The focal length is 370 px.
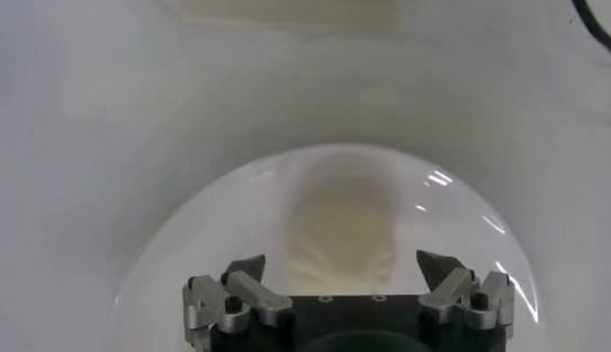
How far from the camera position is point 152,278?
0.248 metres

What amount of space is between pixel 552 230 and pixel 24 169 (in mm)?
401

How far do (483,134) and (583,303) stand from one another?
17.5cm

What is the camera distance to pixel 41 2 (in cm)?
25.5

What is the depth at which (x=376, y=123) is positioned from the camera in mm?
281

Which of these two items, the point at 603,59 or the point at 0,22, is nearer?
the point at 0,22

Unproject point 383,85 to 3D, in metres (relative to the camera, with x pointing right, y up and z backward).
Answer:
(0.059, 0.069, -0.280)

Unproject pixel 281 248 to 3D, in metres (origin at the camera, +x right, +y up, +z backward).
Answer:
(-0.017, -0.052, -0.268)

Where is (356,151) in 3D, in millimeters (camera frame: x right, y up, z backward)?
(36, 17, -254)

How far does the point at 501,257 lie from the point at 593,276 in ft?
0.347

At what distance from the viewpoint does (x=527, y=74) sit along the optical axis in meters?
0.291

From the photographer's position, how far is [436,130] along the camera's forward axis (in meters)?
0.286

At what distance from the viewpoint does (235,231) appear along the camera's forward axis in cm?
25.7

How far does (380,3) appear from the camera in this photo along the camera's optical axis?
0.908 feet

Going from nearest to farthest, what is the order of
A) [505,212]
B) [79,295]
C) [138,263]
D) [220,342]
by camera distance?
[220,342], [138,263], [79,295], [505,212]

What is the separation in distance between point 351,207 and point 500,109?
14.8cm

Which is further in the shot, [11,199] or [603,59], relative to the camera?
[603,59]

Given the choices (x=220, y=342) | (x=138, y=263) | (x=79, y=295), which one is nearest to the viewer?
(x=220, y=342)

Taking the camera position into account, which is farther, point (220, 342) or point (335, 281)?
point (335, 281)

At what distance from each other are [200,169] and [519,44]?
0.880 feet

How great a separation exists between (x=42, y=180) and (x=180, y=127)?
0.319 feet

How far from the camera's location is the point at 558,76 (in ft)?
0.965

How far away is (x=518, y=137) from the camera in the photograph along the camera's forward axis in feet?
0.962
